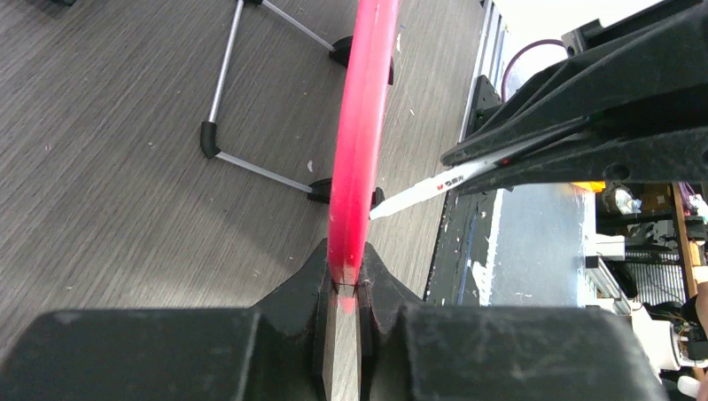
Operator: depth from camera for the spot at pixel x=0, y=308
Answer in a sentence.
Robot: The camera is separated from the spot at pixel x=0, y=308 by 18.2 cm.
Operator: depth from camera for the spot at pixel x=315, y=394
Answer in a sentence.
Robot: The camera is separated from the spot at pixel x=315, y=394 by 8.3 cm.
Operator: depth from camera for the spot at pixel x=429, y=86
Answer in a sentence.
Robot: The camera is separated from the spot at pixel x=429, y=86 by 50.7 cm.
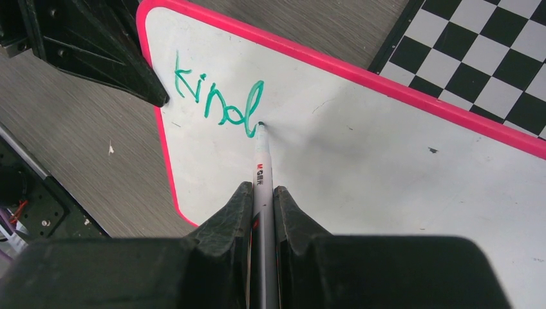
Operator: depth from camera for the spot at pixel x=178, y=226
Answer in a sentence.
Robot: The camera is separated from the spot at pixel x=178, y=226 by 39.8 cm.
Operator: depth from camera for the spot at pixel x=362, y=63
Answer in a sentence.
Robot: The camera is separated from the spot at pixel x=362, y=63 by 35.5 cm.
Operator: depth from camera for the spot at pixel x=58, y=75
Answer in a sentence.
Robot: The camera is separated from the spot at pixel x=58, y=75 by 44.6 cm.
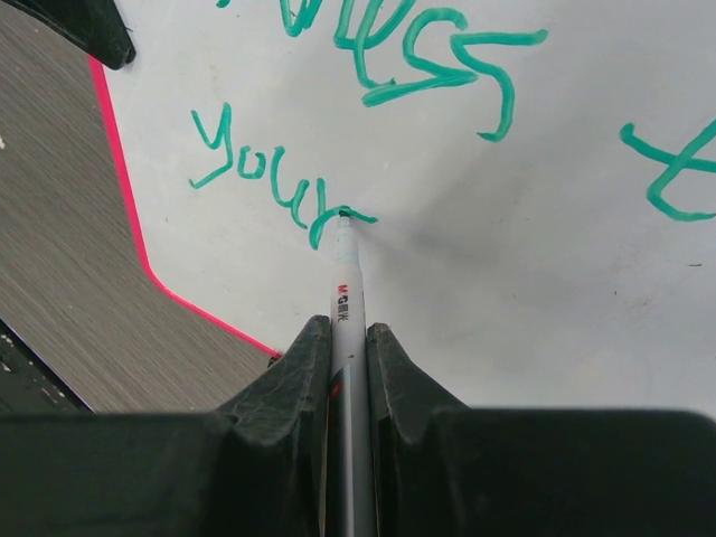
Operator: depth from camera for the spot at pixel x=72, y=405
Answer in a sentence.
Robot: The camera is separated from the spot at pixel x=72, y=405 by 35.1 cm.
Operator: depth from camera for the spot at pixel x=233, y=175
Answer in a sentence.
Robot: The camera is separated from the spot at pixel x=233, y=175 by 19.8 cm.
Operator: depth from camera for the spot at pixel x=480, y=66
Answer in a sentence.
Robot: The camera is separated from the spot at pixel x=480, y=66 by 12.4 cm.
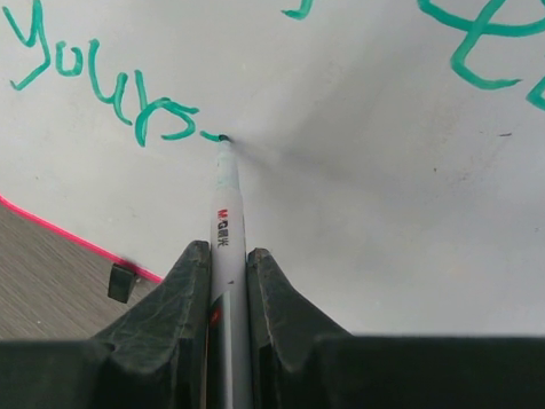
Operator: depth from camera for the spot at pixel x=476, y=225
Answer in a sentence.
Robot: The camera is separated from the spot at pixel x=476, y=225 by 16.8 cm.
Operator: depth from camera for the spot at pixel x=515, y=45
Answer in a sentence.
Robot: The camera is separated from the spot at pixel x=515, y=45 by 12.2 cm.
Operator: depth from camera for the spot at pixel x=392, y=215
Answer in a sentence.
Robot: The camera is separated from the spot at pixel x=392, y=215 by 17.9 cm.
